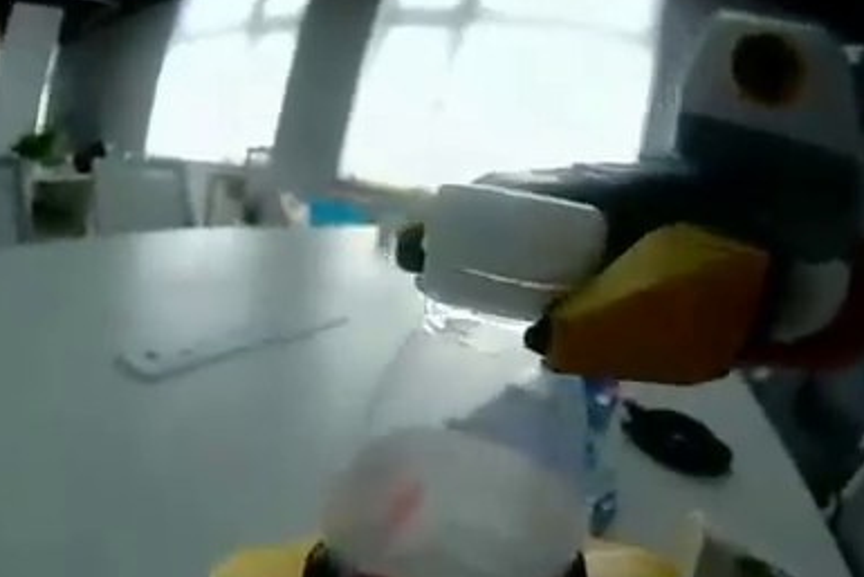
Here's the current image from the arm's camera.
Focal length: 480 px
1. If you crop this photo from the top edge downward, is the bottle at (456, 519) the last of the two to be cut away, compared with the white cap at (506, 250)?
Yes
2. Looking from the bottom of the picture upward, is the bottle at (456, 519) seen earlier than the white cap at (506, 250)?
Yes
